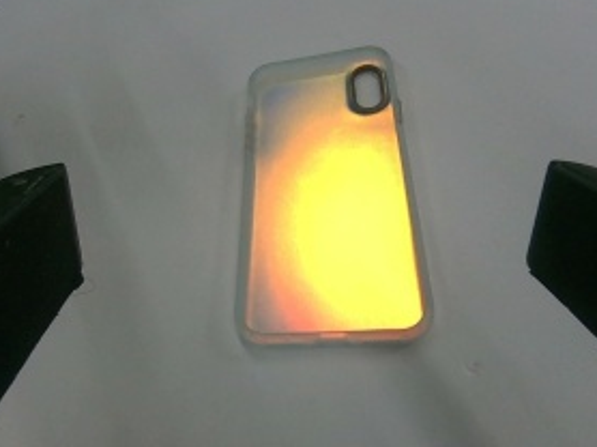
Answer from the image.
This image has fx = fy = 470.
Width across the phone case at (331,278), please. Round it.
7 centimetres
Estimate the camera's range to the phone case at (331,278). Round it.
19 centimetres
